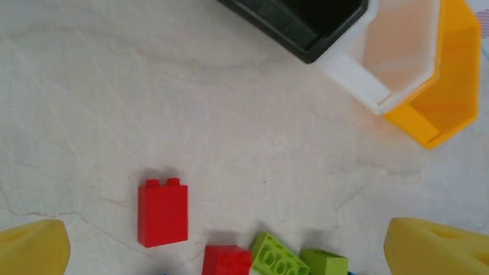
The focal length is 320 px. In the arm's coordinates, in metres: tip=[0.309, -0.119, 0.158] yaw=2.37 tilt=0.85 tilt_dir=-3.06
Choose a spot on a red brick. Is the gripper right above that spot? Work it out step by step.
Red brick: pixel (164, 212)
Going straight down, the gripper lands at: (93, 195)
Gap right in the picture ≈ 0.042 m
Gap up in the picture ≈ -0.012 m
Picture right, in the arm's axes = (cos(yaw), sin(yaw)) = (cos(2.37), sin(2.37)) = (-0.717, 0.697)
Picture up, in the arm's axes = (-sin(yaw), cos(yaw)) = (-0.697, -0.717)
Move = gap right × picture right + gap up × picture up = 0.042 × (-0.717, 0.697) + (-0.012) × (-0.697, -0.717) = (-0.022, 0.038) m
New position = tip + move = (0.309, -0.119) + (-0.022, 0.038) = (0.287, -0.081) m
Distance to move = √((-0.022)² + 0.038²) = 0.044 m
Lined up (within 0.02 m)? 0.044 ≥ 0.02, so no
